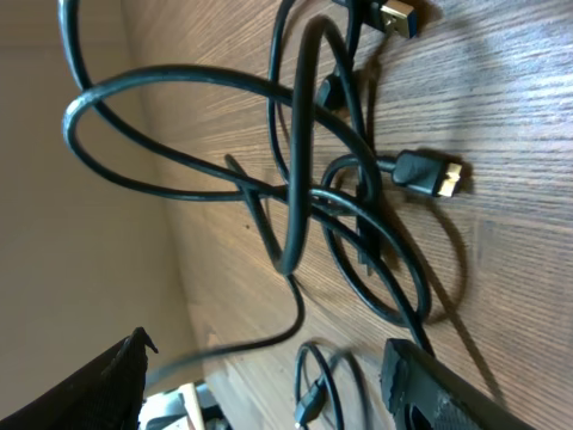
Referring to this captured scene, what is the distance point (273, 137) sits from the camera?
10.10 inches

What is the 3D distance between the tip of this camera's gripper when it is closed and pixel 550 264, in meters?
0.097

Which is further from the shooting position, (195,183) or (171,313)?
(171,313)

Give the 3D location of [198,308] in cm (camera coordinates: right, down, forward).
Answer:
(-15.5, 16.5, 67.7)

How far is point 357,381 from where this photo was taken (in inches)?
10.10

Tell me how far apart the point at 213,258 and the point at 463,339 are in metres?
0.374

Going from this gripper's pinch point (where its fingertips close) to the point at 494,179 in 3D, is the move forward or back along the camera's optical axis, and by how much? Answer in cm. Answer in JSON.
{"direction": "forward", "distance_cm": 4.2}

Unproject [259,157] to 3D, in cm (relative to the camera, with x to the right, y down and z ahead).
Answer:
(-2.1, -4.5, 30.0)

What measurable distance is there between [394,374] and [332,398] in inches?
8.16

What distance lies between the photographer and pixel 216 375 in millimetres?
705

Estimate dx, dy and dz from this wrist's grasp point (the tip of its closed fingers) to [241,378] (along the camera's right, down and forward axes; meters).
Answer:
(-0.058, 0.193, 0.443)

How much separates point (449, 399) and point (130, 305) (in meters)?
0.737

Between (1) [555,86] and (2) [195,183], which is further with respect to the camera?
(2) [195,183]

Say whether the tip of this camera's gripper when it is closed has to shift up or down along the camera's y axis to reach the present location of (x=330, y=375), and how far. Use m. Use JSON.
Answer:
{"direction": "down", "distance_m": 0.081}

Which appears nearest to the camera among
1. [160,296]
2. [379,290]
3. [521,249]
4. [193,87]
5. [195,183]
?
[521,249]

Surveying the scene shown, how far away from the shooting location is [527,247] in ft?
0.438

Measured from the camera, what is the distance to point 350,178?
0.675ft

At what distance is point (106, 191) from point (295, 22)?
0.549 meters

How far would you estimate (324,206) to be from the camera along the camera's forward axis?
207 millimetres

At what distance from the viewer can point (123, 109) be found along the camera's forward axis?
645mm

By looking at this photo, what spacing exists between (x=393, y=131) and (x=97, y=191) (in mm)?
607

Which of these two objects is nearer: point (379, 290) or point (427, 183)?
point (427, 183)

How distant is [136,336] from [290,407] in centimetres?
34.1

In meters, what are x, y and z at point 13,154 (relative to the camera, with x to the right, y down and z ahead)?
(-0.432, -0.095, 0.589)

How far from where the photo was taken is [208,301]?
0.598m

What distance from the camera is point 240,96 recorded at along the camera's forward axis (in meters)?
0.301

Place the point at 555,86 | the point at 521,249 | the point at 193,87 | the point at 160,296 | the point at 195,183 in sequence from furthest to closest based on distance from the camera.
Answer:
the point at 160,296 → the point at 195,183 → the point at 193,87 → the point at 521,249 → the point at 555,86
